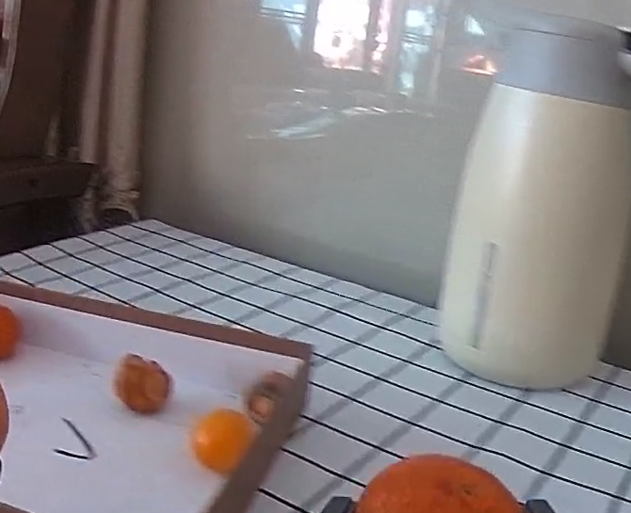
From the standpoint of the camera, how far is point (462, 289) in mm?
520

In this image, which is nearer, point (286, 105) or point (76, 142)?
point (286, 105)

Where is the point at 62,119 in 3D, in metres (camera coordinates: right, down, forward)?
(-0.336, -0.186, 0.881)

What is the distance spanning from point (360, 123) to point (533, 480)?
43.3 centimetres

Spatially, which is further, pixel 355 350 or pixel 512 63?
pixel 355 350

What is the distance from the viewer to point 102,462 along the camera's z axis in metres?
0.377

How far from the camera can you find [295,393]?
41.5cm

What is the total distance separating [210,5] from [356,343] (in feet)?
1.571

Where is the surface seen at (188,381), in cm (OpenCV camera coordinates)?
(-8.6, 8.2, 46.6)

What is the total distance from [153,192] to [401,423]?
575mm

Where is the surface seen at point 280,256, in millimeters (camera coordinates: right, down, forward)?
(-40, 0, 807)

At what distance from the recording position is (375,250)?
732 mm

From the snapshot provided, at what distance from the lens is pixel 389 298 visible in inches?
26.28

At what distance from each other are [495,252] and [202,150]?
1.537 ft

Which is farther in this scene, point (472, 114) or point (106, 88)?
point (106, 88)

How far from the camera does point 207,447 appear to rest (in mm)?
371

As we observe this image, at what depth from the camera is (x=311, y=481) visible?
383 mm

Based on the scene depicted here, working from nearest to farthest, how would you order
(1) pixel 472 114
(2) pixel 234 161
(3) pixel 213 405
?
(3) pixel 213 405, (1) pixel 472 114, (2) pixel 234 161

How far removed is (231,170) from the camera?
833 mm

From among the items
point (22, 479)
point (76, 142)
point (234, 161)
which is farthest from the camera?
point (76, 142)

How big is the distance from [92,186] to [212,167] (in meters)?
0.170

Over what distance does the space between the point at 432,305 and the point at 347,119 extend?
21.2 centimetres

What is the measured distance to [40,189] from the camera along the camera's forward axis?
0.799 meters
